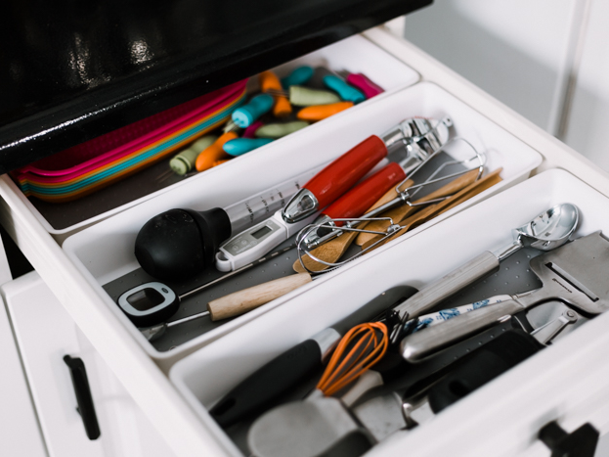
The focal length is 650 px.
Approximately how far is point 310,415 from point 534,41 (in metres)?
0.82

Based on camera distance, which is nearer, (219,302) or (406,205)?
(219,302)

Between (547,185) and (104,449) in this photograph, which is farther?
(104,449)

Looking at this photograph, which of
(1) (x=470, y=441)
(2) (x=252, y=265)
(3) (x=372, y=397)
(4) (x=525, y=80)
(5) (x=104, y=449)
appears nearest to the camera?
(1) (x=470, y=441)

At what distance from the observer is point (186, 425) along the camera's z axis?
0.46 m

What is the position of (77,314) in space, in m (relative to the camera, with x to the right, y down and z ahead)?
(-0.20, 0.08, 0.59)

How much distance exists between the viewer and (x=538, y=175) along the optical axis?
694 mm

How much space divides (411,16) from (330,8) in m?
0.52

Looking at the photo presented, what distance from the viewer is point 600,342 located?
0.51m

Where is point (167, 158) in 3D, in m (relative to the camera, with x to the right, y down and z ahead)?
(-0.17, -0.09, 0.81)

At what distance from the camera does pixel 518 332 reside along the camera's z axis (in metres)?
0.55

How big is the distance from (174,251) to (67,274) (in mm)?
103

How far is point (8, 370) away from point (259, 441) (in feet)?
1.37

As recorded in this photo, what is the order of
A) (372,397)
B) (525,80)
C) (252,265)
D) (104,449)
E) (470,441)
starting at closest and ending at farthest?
(470,441)
(372,397)
(252,265)
(104,449)
(525,80)

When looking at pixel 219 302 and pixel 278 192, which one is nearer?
pixel 219 302

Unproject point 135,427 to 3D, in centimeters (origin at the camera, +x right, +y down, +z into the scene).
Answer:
(-21, 24, 80)

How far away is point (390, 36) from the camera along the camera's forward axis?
35.7 inches

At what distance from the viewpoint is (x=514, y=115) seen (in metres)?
0.76

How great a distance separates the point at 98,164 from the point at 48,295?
6.0 inches

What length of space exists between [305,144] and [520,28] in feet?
1.74

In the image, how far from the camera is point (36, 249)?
0.64m

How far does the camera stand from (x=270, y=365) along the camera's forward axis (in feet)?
1.80

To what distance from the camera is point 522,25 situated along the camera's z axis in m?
1.07
